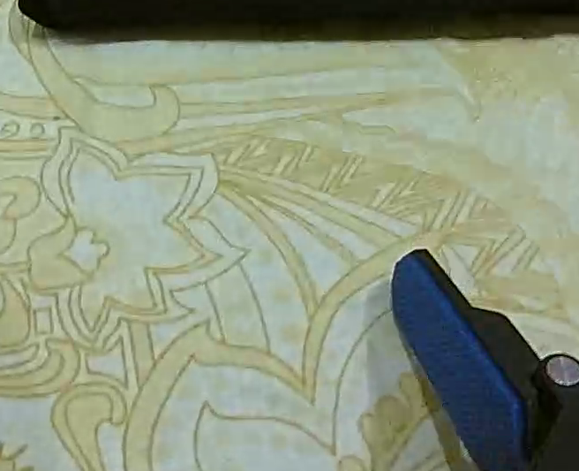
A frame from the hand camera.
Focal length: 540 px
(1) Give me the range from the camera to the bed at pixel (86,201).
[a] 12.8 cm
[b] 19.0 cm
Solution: a
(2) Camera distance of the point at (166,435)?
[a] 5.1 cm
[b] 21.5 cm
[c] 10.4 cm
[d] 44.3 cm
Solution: c
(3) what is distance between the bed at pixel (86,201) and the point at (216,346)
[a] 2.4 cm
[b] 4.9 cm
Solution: b
